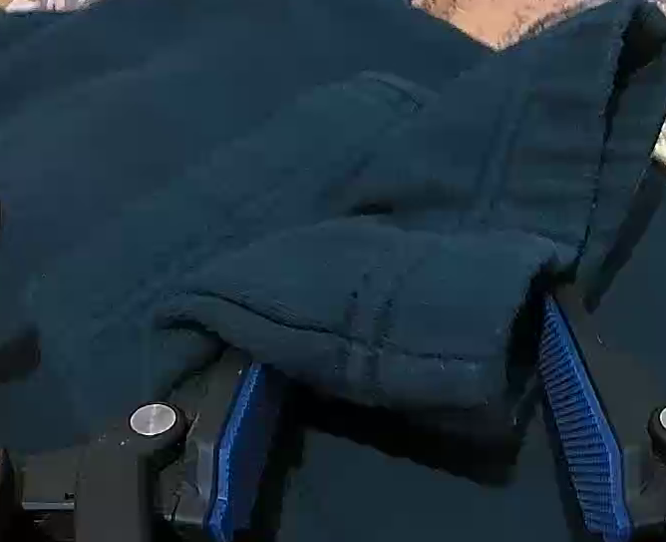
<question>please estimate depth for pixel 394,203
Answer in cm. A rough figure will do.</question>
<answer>14 cm</answer>
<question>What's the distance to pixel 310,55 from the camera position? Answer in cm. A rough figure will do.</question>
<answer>22 cm</answer>
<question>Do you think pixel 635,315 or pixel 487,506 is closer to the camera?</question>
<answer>Pixel 487,506</answer>
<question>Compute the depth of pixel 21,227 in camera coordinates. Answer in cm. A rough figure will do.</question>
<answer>20 cm</answer>
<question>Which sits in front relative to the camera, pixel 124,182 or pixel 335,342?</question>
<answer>Pixel 335,342</answer>
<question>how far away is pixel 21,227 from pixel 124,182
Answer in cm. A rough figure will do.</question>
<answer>4 cm</answer>
